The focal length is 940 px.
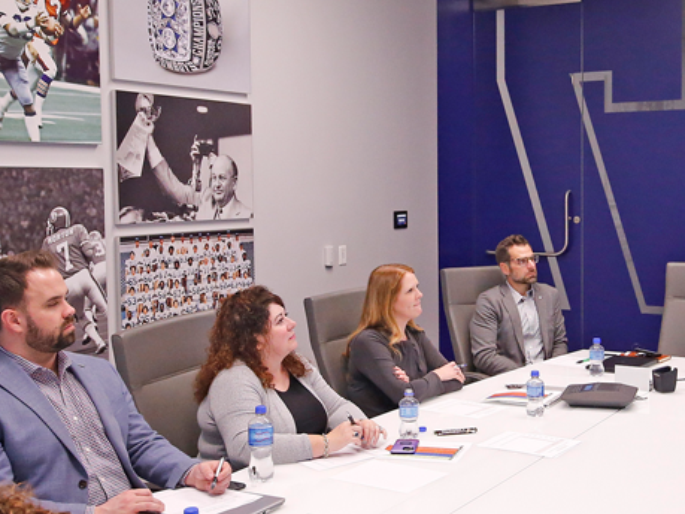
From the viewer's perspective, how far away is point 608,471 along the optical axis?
2.40 m

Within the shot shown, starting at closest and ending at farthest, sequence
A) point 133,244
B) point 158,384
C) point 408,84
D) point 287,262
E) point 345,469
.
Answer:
point 345,469 → point 158,384 → point 133,244 → point 287,262 → point 408,84

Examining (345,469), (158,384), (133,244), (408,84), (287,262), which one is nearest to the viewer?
(345,469)

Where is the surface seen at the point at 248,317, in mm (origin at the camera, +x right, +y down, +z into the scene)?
(-277, 183, 2910)

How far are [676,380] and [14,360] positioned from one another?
2296 millimetres

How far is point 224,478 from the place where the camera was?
2.34 m

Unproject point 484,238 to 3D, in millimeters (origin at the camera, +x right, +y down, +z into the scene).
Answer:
(1025, -134, 6703)

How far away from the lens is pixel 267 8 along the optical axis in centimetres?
487

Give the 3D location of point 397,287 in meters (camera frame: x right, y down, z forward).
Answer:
(0.22, 0.12, 3.59)

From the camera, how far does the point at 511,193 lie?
6512 millimetres

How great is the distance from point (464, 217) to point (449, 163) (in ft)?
1.36

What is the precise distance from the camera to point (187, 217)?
14.6 ft

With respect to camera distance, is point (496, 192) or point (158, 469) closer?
point (158, 469)

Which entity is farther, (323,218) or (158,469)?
(323,218)

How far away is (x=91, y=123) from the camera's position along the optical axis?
13.2ft

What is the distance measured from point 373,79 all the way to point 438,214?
1.13 metres

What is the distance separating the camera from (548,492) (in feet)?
7.38

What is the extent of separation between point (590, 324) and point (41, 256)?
14.7 ft

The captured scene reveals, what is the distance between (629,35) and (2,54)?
3920 mm

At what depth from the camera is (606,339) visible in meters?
6.24

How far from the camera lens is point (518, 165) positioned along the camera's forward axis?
6464 millimetres

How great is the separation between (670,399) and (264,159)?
2.46 m

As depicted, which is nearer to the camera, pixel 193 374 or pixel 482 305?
pixel 193 374
